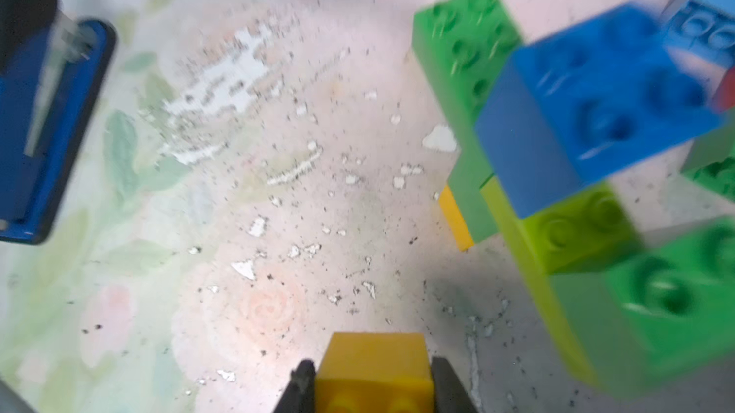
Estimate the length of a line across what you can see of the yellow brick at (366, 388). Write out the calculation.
Physical span ≈ 2.9 cm
Edge pixels: (315, 388), (433, 388)
Apparent span = 433 − 315 = 118 px
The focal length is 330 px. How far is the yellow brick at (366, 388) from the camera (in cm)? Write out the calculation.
Distance = focal length × physical span ÷ apparent span = 330 × 2.9 ÷ 118 = 8.1 cm
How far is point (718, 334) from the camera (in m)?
0.067
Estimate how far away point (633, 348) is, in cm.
7.0
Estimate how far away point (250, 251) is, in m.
0.203
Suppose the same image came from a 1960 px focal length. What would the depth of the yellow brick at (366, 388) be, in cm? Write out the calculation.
Distance = focal length × physical span ÷ apparent span = 1960 × 2.9 ÷ 118 = 48.2 cm
